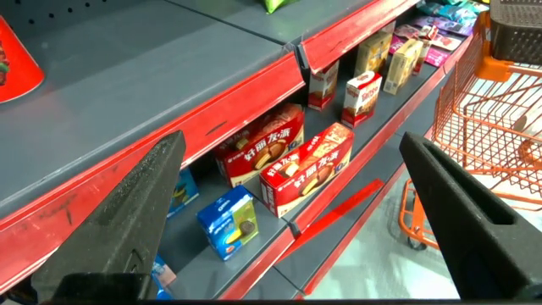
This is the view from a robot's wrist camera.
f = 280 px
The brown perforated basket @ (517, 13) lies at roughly 48.6 centimetres from the camera.
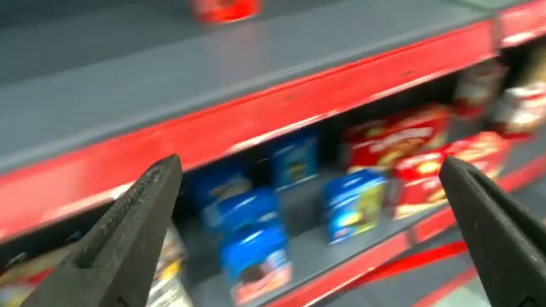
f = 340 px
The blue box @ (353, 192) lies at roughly 56.8 centimetres from the camera.
